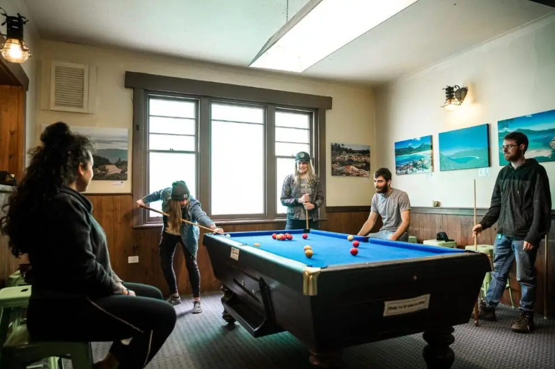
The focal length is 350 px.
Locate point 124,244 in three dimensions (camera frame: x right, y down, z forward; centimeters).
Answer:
(-167, 66, 385)

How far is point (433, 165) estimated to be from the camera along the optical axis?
4.41 meters

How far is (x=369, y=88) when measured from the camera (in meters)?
5.34

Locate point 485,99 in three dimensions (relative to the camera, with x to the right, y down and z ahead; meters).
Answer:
(2.24, -0.91, 3.80)

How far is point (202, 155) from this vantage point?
4285 millimetres

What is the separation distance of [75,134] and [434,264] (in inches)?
71.3

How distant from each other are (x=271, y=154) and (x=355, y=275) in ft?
10.7

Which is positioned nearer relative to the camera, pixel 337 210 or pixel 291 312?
pixel 291 312

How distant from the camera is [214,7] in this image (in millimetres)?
3090

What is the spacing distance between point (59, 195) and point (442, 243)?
3.53 metres

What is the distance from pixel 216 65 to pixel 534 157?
356 cm

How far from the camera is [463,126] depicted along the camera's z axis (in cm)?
404

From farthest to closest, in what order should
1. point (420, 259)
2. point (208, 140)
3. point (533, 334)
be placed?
point (208, 140) > point (533, 334) > point (420, 259)

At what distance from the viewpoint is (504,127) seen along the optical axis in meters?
3.59

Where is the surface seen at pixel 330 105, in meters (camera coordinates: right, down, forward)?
(0.75, -1.12, 5.03)

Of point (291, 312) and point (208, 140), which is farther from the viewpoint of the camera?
point (208, 140)

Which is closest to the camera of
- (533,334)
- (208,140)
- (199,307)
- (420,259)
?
(420,259)

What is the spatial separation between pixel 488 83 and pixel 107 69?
13.6 ft

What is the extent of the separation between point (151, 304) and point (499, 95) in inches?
151

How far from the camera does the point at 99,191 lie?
379 centimetres

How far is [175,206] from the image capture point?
365cm

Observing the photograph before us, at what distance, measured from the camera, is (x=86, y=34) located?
359 centimetres

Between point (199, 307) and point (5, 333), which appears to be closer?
point (5, 333)
